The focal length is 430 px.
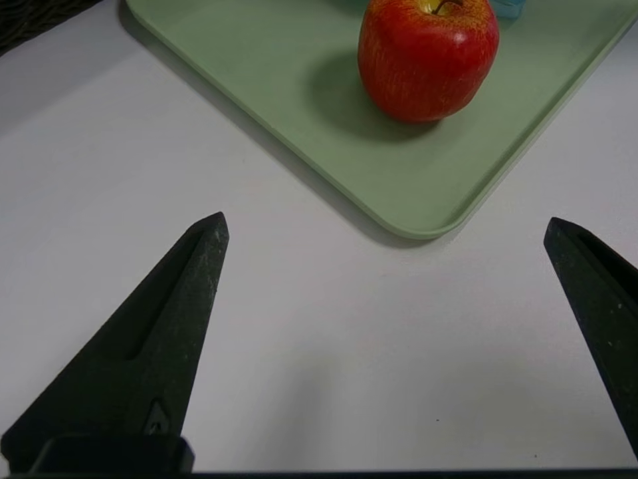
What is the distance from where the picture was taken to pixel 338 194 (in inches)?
9.89

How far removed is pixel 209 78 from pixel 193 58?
16 millimetres

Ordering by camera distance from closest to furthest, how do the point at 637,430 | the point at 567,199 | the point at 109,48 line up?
1. the point at 637,430
2. the point at 567,199
3. the point at 109,48

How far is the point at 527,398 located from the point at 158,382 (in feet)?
0.648

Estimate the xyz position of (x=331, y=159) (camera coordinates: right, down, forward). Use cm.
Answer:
(0.8, -4.8, 25.7)

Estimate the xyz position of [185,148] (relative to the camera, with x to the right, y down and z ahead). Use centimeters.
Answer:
(-7.7, -5.3, 25.6)

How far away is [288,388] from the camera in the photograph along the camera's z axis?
0.207m

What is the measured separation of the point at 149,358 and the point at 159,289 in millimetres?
18

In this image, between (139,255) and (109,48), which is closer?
(139,255)

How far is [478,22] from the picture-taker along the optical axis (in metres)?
0.215

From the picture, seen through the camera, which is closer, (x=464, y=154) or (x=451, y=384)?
(x=451, y=384)

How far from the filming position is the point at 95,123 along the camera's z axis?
10.20 inches

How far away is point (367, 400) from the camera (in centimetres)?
20.7

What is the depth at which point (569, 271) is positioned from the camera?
104 mm

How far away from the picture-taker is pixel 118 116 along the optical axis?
0.262 meters

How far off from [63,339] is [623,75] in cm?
40.6

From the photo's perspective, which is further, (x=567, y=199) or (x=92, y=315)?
(x=567, y=199)

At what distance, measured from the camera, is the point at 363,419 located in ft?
0.667

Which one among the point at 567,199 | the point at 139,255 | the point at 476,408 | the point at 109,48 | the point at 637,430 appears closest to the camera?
the point at 637,430

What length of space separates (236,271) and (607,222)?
0.229m

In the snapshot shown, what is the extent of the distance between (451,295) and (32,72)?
0.916 feet

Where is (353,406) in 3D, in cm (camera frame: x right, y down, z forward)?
(1.7, 8.0, 20.5)

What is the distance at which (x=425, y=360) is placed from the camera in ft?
0.709
